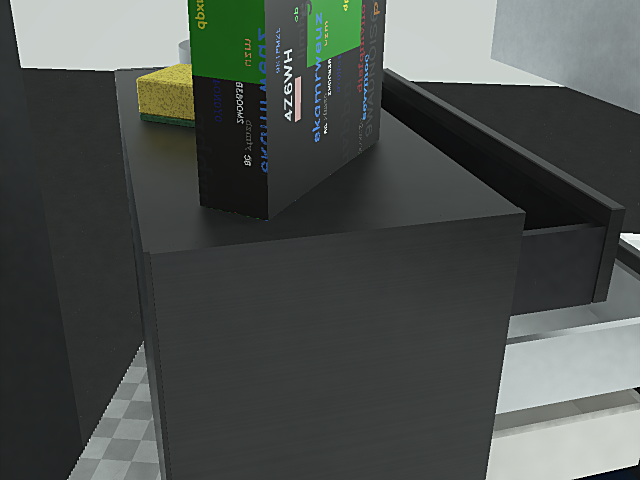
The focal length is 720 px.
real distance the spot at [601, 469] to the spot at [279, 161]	0.42 metres
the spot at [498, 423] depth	0.70 metres
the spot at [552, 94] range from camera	4.99 metres
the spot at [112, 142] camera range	3.89 metres
